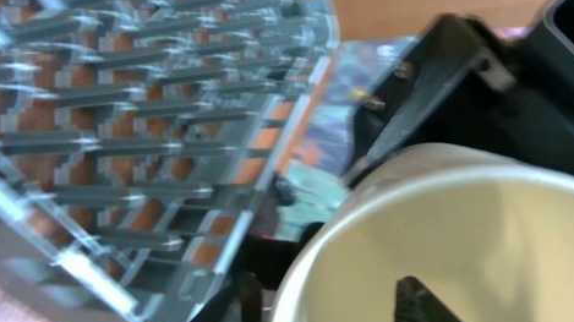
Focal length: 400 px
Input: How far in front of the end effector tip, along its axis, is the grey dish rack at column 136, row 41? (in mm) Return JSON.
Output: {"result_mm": 312}
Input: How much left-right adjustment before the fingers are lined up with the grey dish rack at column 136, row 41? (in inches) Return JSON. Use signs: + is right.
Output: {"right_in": -7}
